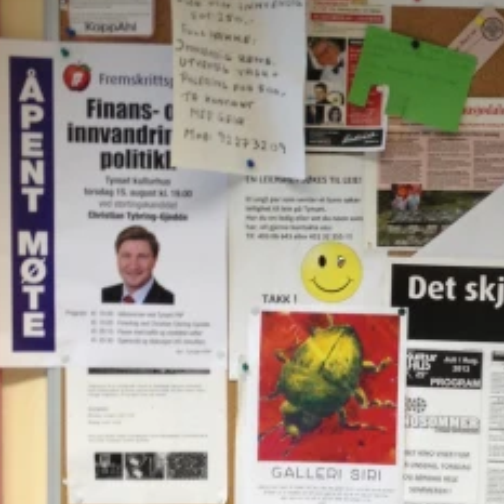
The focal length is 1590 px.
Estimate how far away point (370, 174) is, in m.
1.514
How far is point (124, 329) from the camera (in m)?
1.526
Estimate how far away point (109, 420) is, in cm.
153.1
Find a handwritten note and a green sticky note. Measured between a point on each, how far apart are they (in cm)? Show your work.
Handwritten note: at (239, 57), depth ≈ 149.0 cm
Green sticky note: at (414, 78), depth ≈ 150.0 cm
Gap across the image ≈ 16.5 cm
Depth gap = 150.0 − 149.0 = 1.0 cm
Straight-line distance = √(gap across the image² + depth gap²) = √(16.5² + 1.0²) = 16.5 cm
